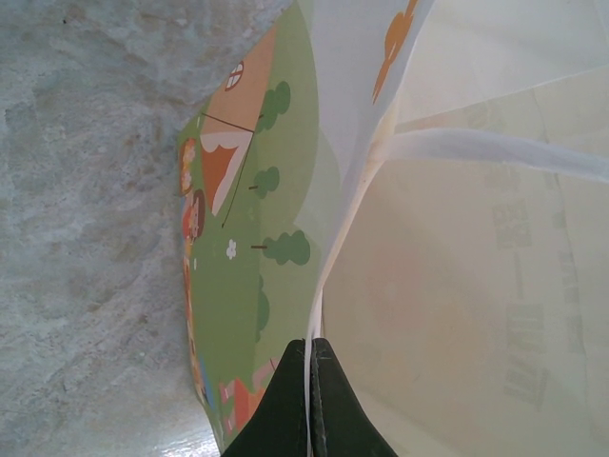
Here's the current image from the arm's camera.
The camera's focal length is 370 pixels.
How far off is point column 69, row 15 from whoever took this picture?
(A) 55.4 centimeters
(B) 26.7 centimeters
(B)
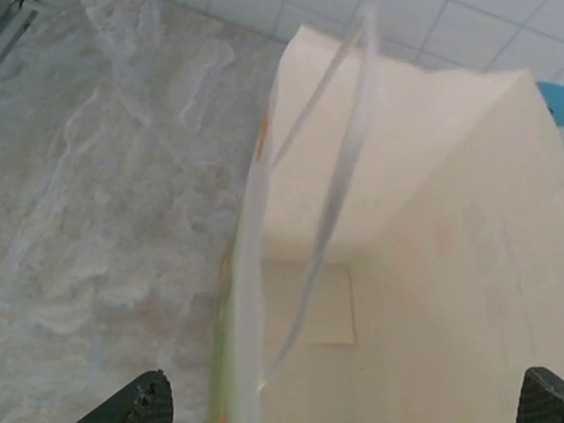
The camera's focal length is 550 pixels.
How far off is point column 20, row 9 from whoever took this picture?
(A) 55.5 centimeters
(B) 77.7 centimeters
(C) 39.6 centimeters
(A)
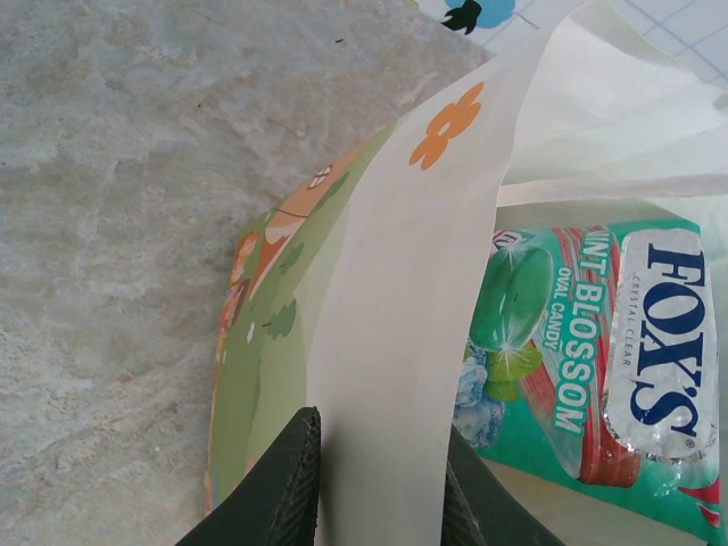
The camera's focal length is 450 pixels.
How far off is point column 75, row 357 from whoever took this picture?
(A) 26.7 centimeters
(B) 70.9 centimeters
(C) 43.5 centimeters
(A)
